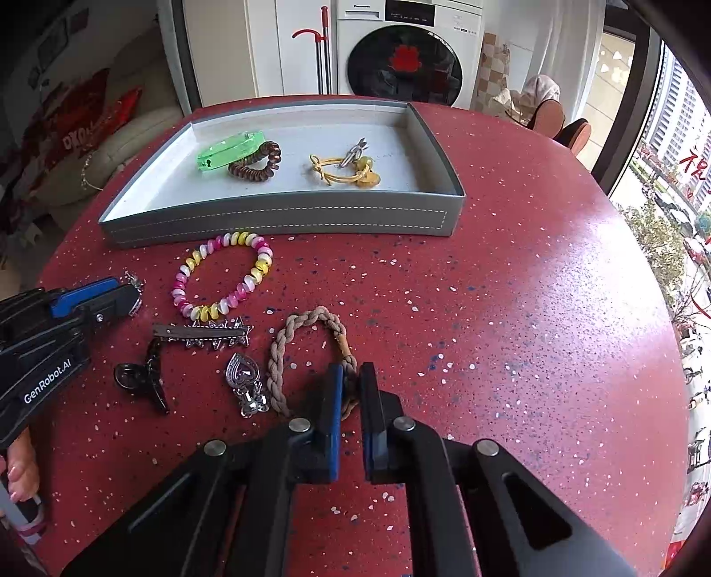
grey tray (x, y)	[284, 221]
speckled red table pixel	[510, 275]
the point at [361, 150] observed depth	0.219 m
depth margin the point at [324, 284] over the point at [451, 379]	0.031 m
